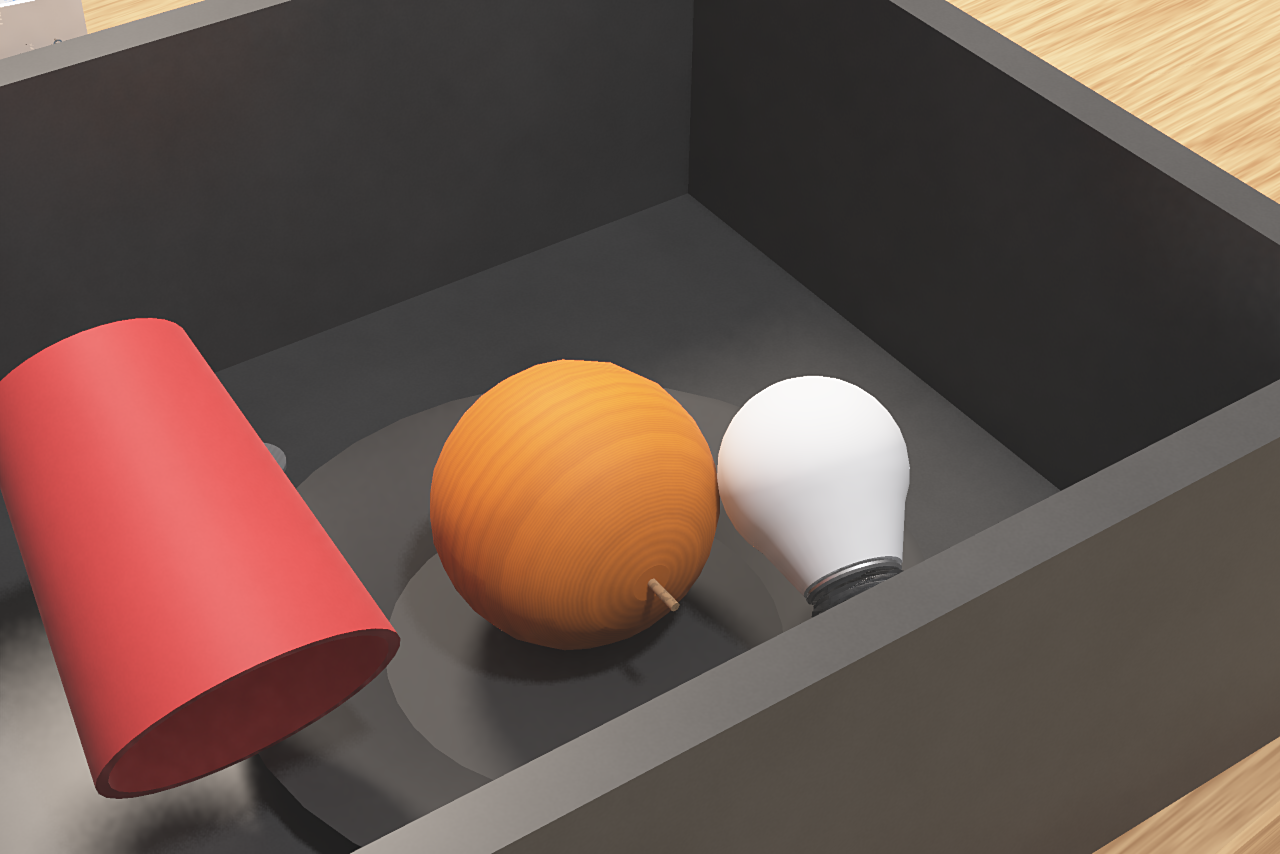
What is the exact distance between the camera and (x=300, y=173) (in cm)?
60.2

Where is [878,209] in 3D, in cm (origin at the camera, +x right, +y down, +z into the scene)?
(7.3, -6.6, 61.2)

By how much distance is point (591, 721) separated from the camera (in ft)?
1.679

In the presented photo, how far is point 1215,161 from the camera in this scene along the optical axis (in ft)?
2.390

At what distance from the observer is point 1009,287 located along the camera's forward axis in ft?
1.877

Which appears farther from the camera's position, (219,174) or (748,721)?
(219,174)

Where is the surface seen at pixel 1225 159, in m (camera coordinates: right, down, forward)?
(0.213, -0.097, 0.730)

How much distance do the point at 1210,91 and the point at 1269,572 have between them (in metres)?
0.354

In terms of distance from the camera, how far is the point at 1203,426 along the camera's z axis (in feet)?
1.404

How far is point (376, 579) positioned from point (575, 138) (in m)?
0.184

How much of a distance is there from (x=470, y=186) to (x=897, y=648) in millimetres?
306

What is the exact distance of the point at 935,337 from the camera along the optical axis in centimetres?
61.1

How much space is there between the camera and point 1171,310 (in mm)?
519

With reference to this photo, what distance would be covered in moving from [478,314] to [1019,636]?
0.937 feet

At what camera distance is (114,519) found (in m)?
0.436

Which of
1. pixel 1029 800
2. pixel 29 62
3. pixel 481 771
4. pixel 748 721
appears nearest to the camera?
pixel 748 721

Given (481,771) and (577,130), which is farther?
(577,130)

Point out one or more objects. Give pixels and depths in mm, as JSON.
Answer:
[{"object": "bulb", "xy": [818, 486], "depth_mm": 488}]
